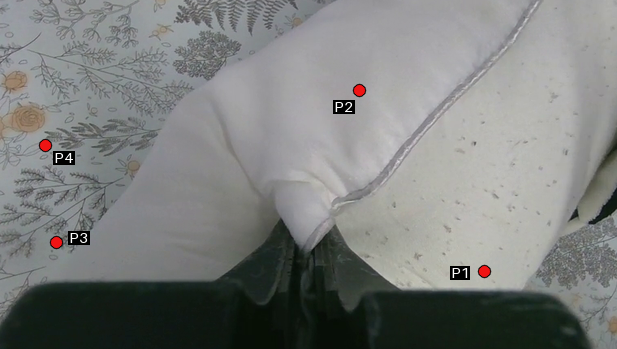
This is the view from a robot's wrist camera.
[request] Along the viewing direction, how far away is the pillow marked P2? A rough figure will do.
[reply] 130 mm
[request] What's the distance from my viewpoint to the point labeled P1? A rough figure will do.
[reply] 155 mm
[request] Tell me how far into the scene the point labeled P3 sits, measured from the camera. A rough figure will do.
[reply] 321 mm
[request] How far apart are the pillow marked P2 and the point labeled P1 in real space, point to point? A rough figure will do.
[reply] 100 mm
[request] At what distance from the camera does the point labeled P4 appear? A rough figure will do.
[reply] 334 mm
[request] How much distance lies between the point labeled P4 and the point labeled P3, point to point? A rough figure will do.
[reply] 92 mm
